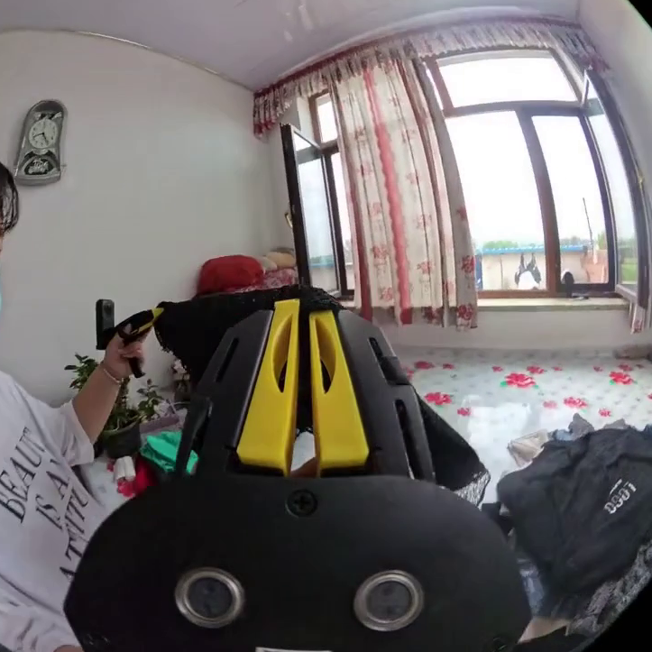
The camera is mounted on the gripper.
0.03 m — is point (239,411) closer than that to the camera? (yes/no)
No
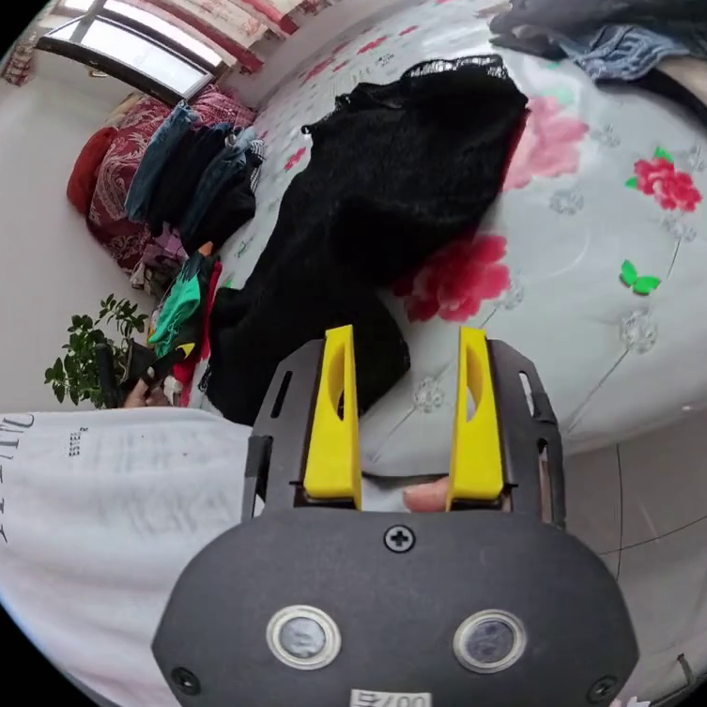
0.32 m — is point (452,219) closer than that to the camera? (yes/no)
Yes
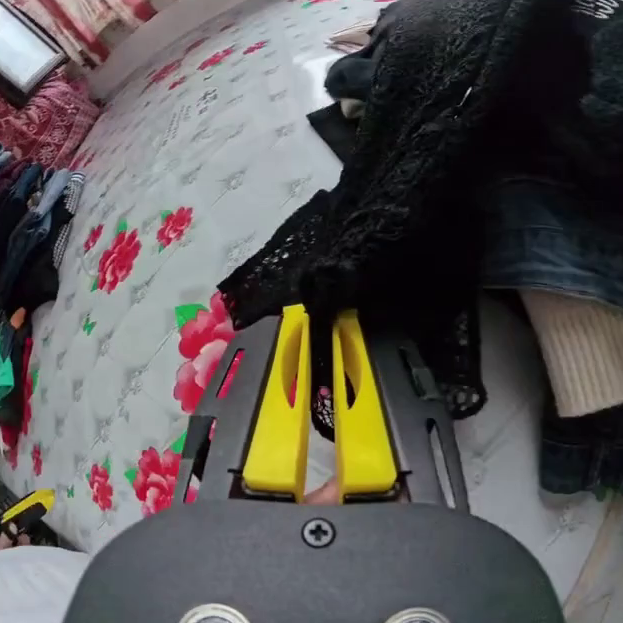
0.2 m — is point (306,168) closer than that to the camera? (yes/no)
No
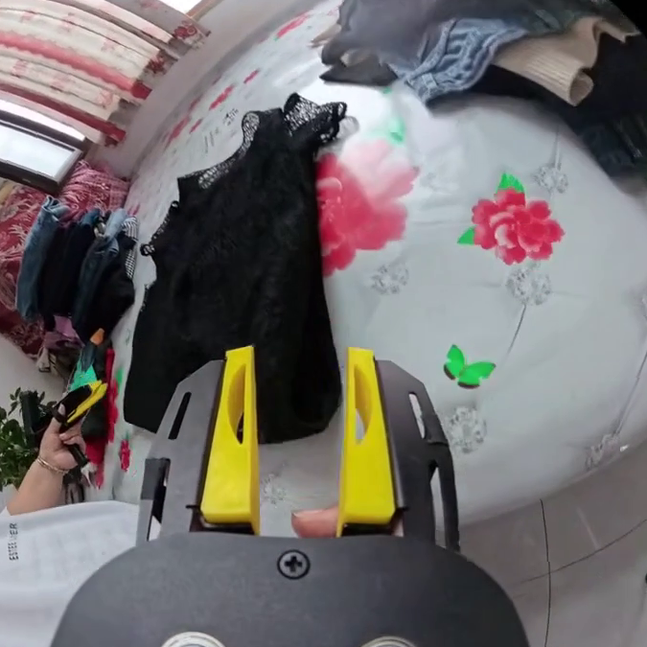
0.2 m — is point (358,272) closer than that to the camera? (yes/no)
No
